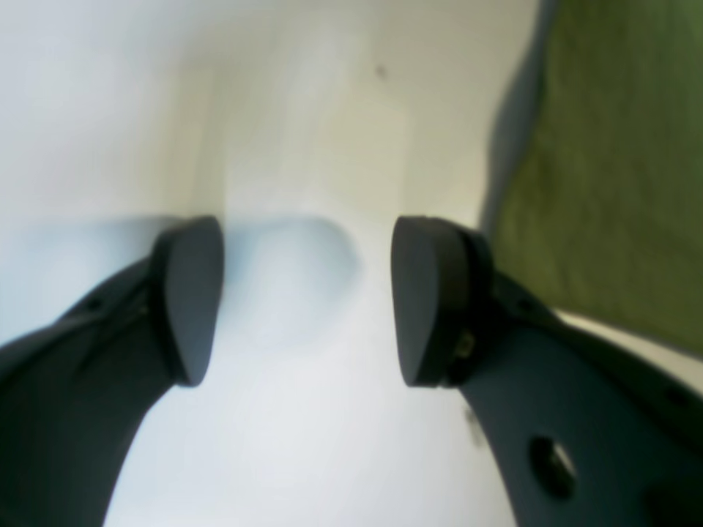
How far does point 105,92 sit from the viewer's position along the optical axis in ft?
0.36

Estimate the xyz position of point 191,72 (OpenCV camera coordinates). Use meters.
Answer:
(-0.048, -0.057, 0.115)

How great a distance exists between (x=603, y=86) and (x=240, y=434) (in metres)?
0.17

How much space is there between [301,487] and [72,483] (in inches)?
3.04

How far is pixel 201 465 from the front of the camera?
0.381ft

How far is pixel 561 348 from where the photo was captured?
6.7cm

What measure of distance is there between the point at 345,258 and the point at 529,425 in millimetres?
69

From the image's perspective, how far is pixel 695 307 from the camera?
0.16 m

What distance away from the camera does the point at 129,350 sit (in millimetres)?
73

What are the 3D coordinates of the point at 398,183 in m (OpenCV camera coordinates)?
(0.015, -0.026, 0.130)

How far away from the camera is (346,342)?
0.13 metres

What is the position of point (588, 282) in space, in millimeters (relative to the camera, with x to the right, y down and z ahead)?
(84, 7, 149)

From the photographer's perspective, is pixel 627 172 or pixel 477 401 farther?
pixel 627 172

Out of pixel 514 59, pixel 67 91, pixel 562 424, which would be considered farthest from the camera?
pixel 514 59

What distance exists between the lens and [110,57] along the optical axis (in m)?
0.11

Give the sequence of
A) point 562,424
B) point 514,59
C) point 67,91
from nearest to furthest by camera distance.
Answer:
point 562,424 < point 67,91 < point 514,59

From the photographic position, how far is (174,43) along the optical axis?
113 millimetres

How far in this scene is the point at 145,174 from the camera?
0.367 feet

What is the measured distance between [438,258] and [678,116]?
14.0 centimetres

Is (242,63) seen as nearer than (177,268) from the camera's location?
No

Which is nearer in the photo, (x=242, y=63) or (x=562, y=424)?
(x=562, y=424)

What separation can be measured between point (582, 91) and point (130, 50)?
15.0 cm

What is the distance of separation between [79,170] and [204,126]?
3.8 centimetres
